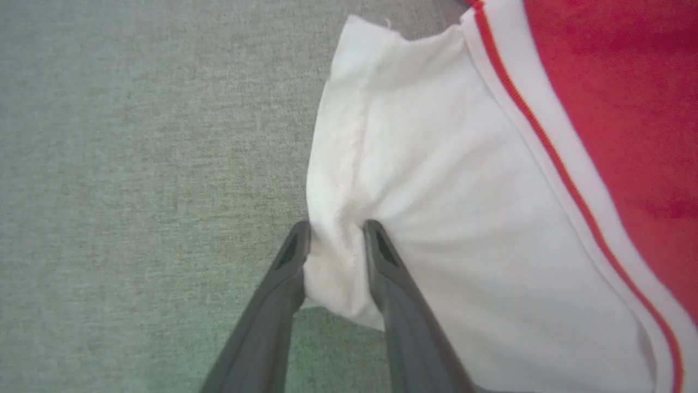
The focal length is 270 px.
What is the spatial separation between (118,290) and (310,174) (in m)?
0.084

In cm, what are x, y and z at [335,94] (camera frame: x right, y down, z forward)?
(-0.5, -4.7, 10.8)

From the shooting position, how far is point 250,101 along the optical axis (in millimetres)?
109

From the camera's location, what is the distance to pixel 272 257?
99 millimetres

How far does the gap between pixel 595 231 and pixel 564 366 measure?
0.050 m

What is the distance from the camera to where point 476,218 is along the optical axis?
0.325ft

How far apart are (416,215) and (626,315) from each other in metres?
0.085

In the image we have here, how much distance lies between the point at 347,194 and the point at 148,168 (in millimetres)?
80

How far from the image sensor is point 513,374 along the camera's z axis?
91 millimetres

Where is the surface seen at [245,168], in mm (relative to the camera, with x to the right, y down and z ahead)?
(-40, -16, 104)

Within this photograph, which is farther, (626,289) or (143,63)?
(143,63)

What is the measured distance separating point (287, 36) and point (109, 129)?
8.5cm

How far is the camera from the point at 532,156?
0.102m

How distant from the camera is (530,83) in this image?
0.100 meters

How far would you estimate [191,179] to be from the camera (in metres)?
0.103

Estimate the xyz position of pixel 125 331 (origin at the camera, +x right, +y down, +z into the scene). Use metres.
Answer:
(-0.083, 0.046, 0.095)

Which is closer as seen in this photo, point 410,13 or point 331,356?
point 331,356

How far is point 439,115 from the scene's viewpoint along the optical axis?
0.345ft

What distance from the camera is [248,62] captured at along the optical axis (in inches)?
4.45

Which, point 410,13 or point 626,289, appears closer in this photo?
point 626,289

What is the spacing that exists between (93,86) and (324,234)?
12.3cm
